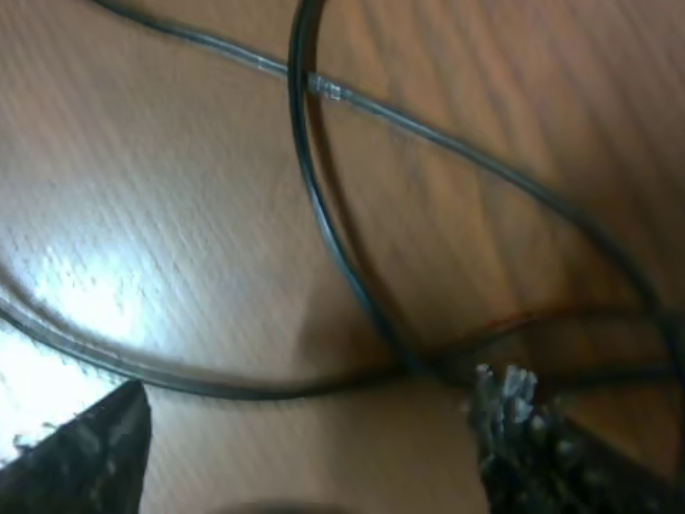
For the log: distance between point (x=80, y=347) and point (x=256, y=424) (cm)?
~6 cm.
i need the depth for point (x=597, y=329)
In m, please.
~0.16 m.
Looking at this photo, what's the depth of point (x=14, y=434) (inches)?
~6 in.
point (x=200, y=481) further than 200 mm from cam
No.
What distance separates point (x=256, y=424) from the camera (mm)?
~150 mm.
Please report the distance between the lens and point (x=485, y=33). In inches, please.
~6 in.
